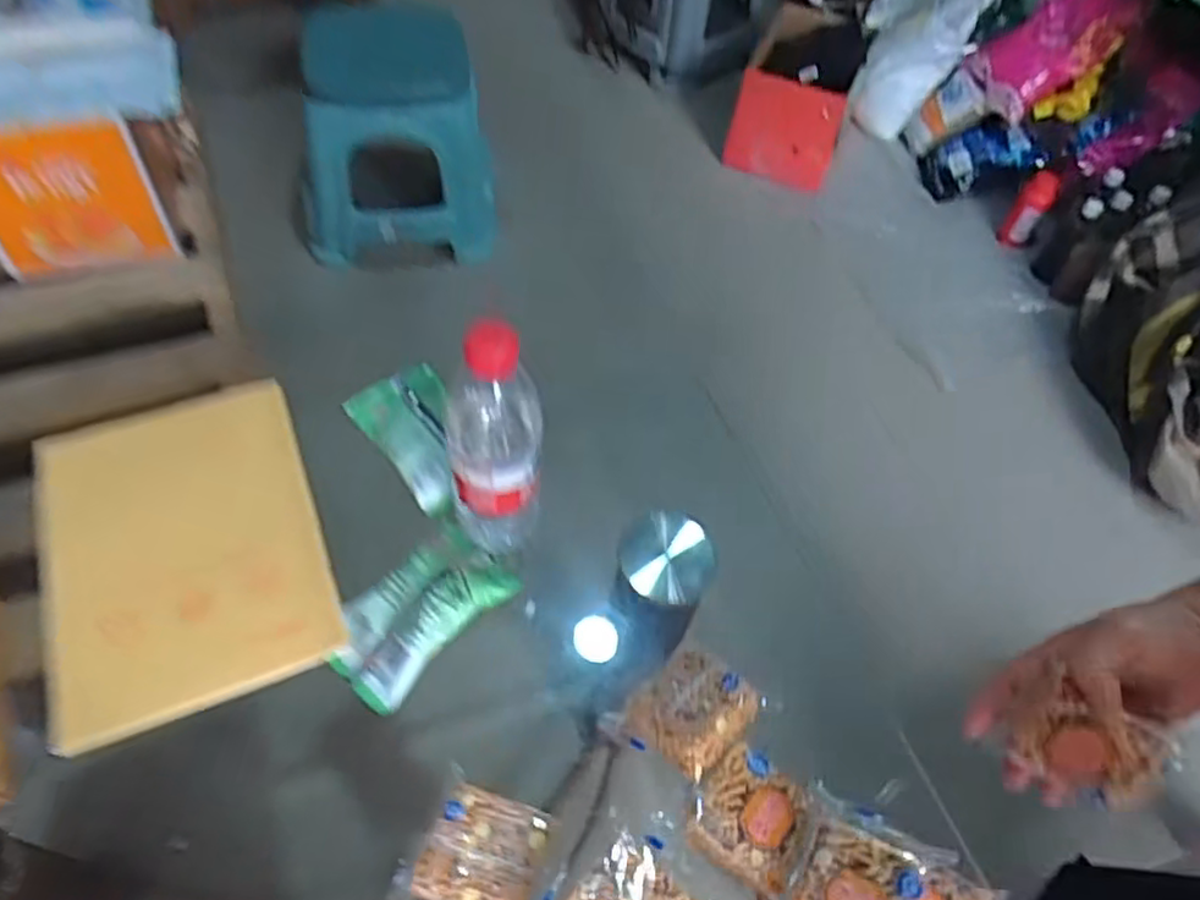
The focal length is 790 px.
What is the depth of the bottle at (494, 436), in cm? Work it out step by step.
Edges: (493, 317), (493, 555)
Real span ≈ 16.0 cm
Apparent span = 555 - 317 = 238 px
Distance = focal length * real span / apparent span = 790 * 16.0 / 238 = 53.1 cm
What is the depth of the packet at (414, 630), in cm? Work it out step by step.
Edges: (365, 704), (512, 560)
Real span ≈ 14.4 cm
Apparent span = sqrt((512 - 365)^2 + (704 - 560)^2) = 206 px
Distance = focal length * real span / apparent span = 790 * 14.4 / 206 = 55.2 cm
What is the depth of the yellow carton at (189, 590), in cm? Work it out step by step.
Edges: (39, 605), (322, 529)
Real span ≈ 21.9 cm
Apparent span = sqrt((322 - 39)^2 + (605 - 529)^2) = 293 px
Distance = focal length * real span / apparent span = 790 * 21.9 / 293 = 59.0 cm
